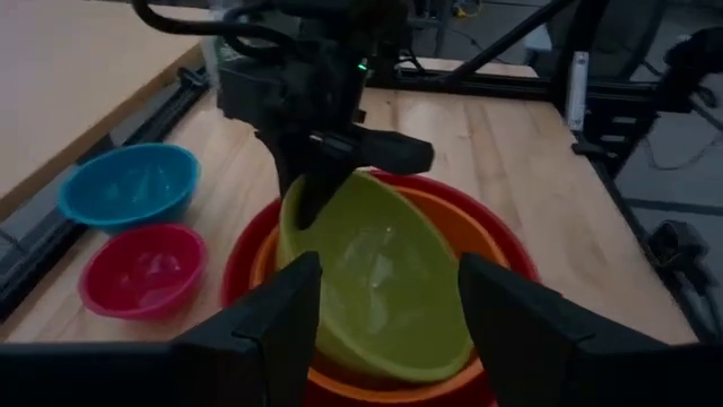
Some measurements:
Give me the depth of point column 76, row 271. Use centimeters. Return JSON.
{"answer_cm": 41.9}
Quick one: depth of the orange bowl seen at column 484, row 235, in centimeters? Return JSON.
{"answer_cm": 35.8}
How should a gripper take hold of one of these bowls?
Pinch it gently by the rim.
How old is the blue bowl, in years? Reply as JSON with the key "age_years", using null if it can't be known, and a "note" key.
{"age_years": null, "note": "The photo doesn't show how old the bowl is."}
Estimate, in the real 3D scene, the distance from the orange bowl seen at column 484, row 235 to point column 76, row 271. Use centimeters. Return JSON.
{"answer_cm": 45.8}
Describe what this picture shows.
A black robot gripper is holding a green bowl tilted inside larger nested bowls on a wooden table, with a blue bowl and a pink bowl off to the left.
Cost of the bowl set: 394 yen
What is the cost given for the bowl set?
The bowl set's cost is given as 394 yen.
